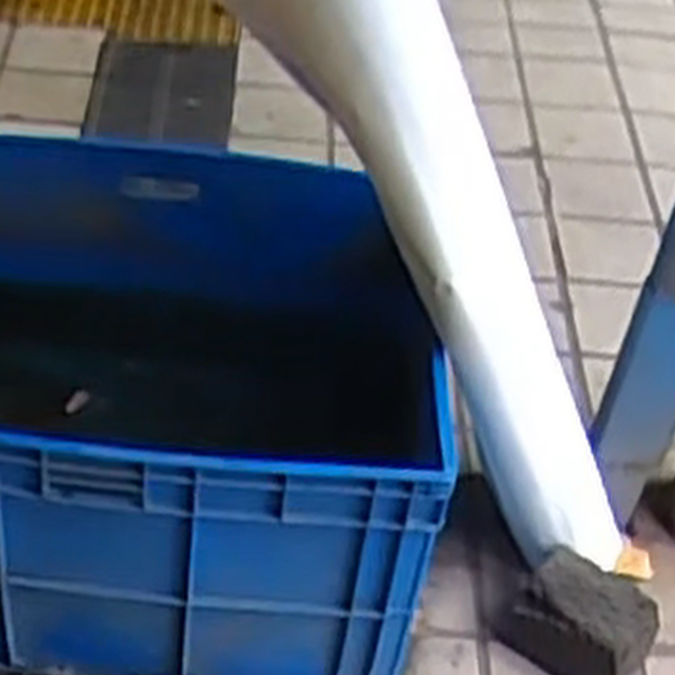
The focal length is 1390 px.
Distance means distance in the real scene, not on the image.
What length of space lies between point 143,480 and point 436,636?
606mm

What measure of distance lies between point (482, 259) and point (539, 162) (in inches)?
44.45

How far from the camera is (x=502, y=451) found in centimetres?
195.6

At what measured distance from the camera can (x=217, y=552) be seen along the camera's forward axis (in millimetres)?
1636

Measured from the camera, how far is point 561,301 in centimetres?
258.0

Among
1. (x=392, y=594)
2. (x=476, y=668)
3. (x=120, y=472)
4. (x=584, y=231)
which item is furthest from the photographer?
(x=584, y=231)

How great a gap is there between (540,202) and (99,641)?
1.39 metres

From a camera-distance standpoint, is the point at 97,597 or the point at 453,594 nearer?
the point at 97,597

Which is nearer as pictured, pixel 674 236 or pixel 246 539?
pixel 246 539

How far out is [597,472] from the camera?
82.42 inches

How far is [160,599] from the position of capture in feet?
5.64

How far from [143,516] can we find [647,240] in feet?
4.88

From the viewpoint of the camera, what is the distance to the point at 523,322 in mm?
1916

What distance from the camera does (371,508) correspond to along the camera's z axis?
1.58 metres

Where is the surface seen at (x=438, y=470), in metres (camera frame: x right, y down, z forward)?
(0.113, 0.150, 1.578)

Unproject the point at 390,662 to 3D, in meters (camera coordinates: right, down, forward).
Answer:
(0.070, 0.423, 1.795)

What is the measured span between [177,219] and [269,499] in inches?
28.95

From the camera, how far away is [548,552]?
200.5cm

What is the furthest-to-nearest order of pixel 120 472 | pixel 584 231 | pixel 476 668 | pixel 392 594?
pixel 584 231, pixel 476 668, pixel 392 594, pixel 120 472

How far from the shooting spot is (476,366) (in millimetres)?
1865

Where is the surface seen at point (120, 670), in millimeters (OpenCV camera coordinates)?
(-292, 450, 1833)

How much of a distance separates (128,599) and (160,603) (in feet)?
0.14
